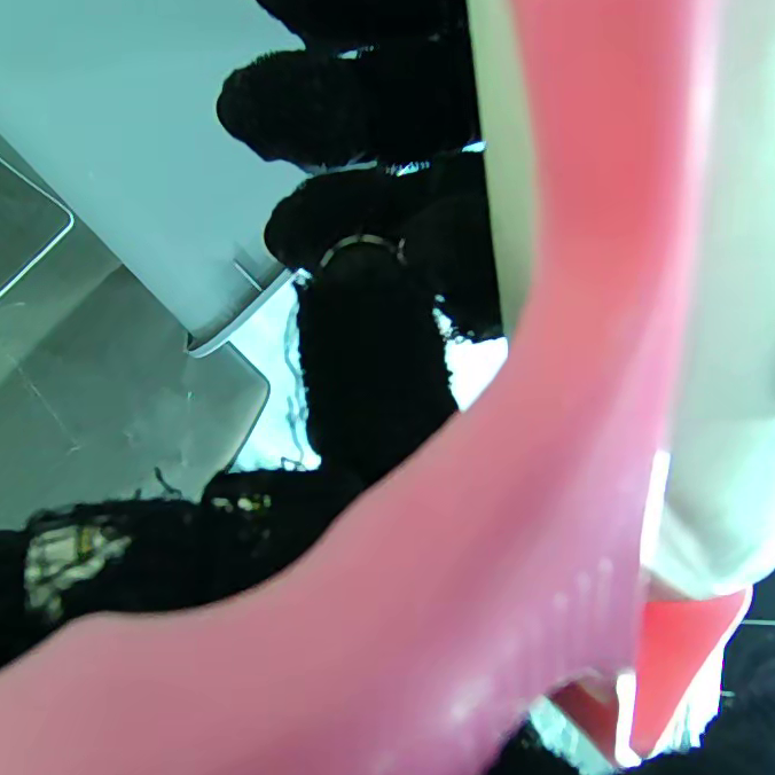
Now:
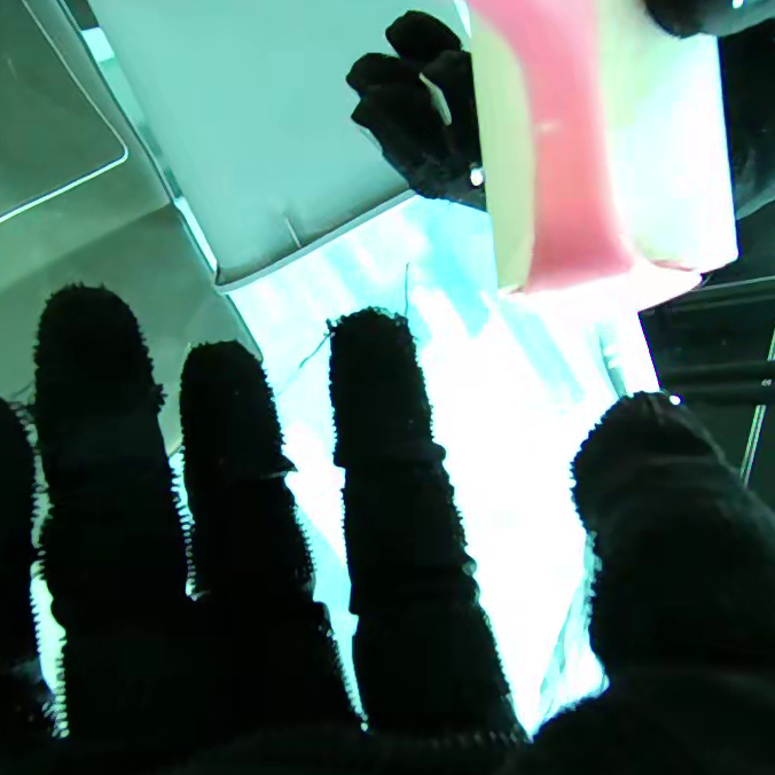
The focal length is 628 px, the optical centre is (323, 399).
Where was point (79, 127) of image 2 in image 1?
[15, 208]
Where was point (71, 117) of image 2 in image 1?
[5, 201]
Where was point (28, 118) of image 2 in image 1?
out of view
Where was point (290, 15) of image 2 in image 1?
[175, 47]
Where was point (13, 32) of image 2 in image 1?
out of view
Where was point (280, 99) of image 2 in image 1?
[191, 140]
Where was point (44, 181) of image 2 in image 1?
out of view
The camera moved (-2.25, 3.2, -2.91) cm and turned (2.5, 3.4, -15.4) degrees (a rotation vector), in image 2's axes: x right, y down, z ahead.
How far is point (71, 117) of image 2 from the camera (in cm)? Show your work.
Same point in image 1: (5, 201)
Lens distortion: small
Corrected for the turn = (5, 201) rotated by (-2.5, -3.4, 15.4) degrees = (25, 142)
Disparity in x = 25 - 71 = -46 px
Pixels from centre = 25 - 323 = -298 px
Depth = (focal length * move right - pixels from centre * move ahead) / disparity = (628 * (-2.25) - (-298) * (-2.91)) / (-46) = (-1413 - 867.18) / (-46) = -2280.18 / (-46) = 49.6 cm
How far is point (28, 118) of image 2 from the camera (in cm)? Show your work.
Same point in image 1: out of view, so can't triangulate
Depth by eye ≈ 47.6 cm
